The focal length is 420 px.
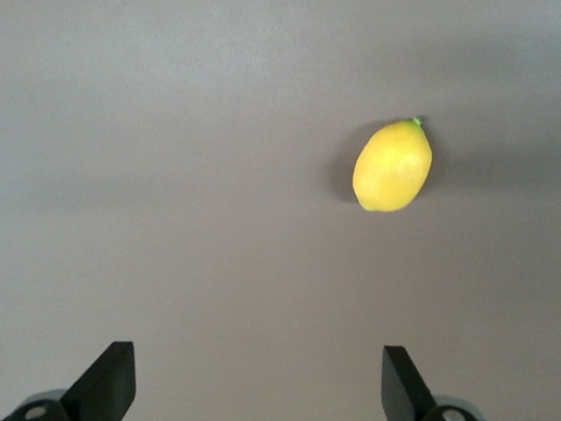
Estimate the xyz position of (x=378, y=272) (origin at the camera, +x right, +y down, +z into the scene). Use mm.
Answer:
(106, 68, 456)

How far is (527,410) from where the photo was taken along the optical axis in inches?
19.14

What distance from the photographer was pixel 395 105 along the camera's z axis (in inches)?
15.58

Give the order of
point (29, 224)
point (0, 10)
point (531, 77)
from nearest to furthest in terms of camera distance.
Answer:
point (531, 77) → point (0, 10) → point (29, 224)

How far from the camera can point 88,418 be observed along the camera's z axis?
0.118 metres

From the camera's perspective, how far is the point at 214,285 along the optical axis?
493mm

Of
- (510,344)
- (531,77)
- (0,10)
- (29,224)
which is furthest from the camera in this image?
(29,224)

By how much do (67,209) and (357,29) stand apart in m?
0.372

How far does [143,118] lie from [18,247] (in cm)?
24.2

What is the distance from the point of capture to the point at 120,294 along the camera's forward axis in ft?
1.696

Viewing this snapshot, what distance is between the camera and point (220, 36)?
398mm

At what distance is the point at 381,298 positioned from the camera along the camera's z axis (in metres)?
0.466

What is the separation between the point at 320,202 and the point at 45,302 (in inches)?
14.93

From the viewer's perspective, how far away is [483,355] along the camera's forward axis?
47.0 cm

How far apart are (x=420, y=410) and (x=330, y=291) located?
0.361 metres

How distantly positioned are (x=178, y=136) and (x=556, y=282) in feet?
1.380

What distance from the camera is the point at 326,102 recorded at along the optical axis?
1.326ft

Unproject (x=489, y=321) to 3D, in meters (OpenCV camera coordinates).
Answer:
(0.229, 0.122, 0.456)

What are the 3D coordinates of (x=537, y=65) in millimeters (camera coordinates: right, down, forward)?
(228, -129, 366)

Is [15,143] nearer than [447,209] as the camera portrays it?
No

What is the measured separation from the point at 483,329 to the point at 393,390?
38.2 centimetres

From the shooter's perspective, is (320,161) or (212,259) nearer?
(320,161)

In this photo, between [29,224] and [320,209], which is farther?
[29,224]
